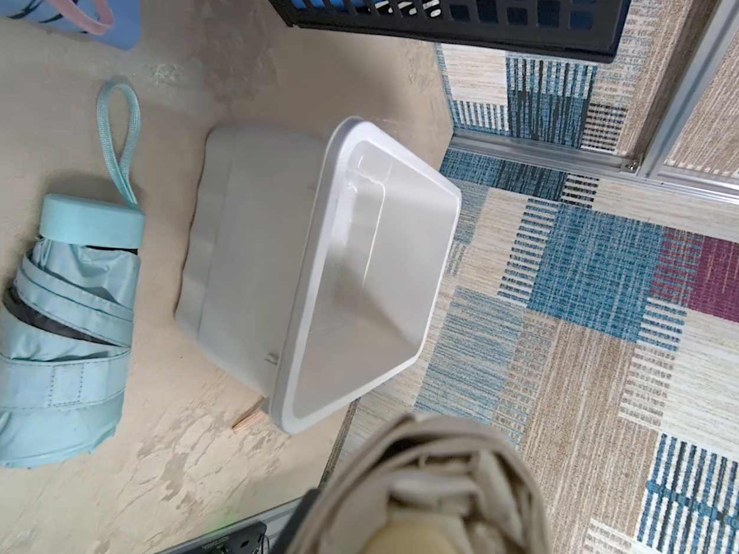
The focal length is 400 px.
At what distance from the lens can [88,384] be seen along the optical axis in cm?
26.9

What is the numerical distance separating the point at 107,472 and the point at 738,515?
2.578ft

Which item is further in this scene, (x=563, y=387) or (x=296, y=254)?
(x=563, y=387)

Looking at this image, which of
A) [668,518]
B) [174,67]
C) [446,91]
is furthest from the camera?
[446,91]

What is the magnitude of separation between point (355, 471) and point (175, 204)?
1.017ft

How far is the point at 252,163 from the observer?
0.968 feet

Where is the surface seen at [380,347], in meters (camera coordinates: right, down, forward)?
(0.014, 0.082, 0.492)

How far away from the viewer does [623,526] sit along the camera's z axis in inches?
22.22

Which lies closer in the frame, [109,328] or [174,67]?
[109,328]

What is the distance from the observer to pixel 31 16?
0.211 meters

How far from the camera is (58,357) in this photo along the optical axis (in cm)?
25.6

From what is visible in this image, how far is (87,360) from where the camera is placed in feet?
0.867

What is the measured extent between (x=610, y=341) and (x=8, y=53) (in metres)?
0.772

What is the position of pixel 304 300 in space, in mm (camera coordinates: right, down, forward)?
(-41, 14, 258)

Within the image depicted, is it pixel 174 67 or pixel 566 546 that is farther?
pixel 174 67

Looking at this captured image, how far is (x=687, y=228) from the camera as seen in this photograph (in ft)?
2.144

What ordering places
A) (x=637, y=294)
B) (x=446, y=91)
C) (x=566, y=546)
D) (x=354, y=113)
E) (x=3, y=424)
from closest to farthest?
(x=566, y=546) < (x=3, y=424) < (x=354, y=113) < (x=637, y=294) < (x=446, y=91)

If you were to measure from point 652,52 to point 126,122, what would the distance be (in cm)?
63.1

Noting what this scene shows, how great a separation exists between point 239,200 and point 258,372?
11.8cm

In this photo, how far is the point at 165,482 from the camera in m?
0.399

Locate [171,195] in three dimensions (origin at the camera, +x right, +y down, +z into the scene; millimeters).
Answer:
(-151, -59, 326)

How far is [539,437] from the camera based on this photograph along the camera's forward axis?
65.0 centimetres

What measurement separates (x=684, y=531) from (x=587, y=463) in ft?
0.491
